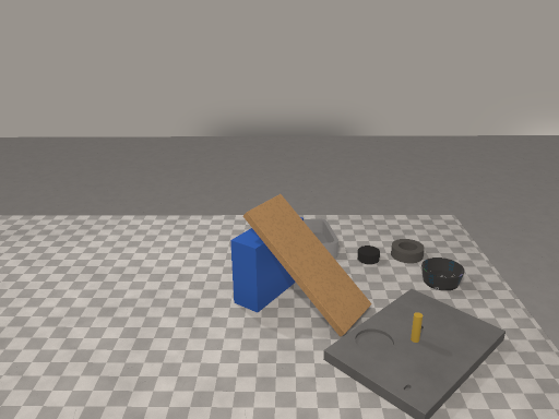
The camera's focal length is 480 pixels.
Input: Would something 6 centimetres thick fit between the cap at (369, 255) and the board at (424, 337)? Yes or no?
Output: Yes
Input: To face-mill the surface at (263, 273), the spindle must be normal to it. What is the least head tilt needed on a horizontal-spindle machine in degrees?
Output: 0 degrees
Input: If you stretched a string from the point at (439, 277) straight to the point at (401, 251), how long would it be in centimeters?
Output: 10 centimetres
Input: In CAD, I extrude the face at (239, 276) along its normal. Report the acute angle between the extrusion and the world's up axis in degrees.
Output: 90 degrees
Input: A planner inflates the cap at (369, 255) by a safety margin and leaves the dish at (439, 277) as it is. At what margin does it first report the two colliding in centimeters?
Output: 8 centimetres
